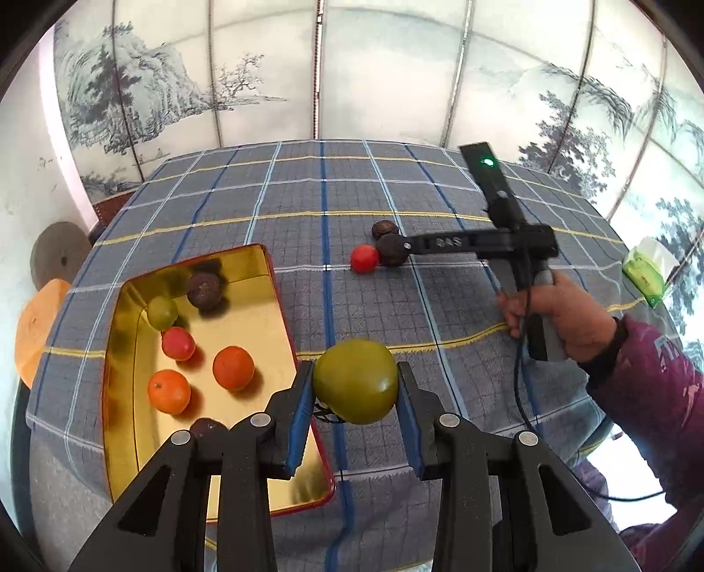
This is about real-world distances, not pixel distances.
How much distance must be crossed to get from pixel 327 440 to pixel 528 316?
0.207 m

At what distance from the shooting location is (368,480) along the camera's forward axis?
0.176m

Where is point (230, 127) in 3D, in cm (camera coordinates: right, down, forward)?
(-52.2, -72.6, 90.2)

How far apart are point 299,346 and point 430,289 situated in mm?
159

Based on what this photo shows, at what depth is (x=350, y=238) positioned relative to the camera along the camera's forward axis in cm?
34.7

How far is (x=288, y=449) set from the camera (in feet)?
0.219

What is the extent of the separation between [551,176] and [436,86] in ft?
1.682

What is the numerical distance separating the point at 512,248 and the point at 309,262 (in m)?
0.219

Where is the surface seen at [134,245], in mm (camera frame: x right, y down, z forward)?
(-349, -84, 323)

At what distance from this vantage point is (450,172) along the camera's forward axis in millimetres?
521

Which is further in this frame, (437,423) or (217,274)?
(217,274)

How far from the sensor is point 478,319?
0.279 metres

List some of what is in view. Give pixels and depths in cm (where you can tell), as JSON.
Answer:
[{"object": "tabletop", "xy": [396, 185], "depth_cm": 45.0}, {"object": "purple sleeve", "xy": [651, 379]}, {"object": "green fruit", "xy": [355, 381], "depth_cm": 10.3}, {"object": "green tissue pack", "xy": [647, 273]}, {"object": "open toffee tin", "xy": [282, 308]}]

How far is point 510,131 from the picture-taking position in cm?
78.9

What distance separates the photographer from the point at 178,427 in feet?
0.604

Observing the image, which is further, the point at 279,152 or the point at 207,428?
the point at 279,152

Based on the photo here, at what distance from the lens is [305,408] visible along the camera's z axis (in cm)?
9.2

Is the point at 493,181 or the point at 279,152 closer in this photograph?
the point at 493,181
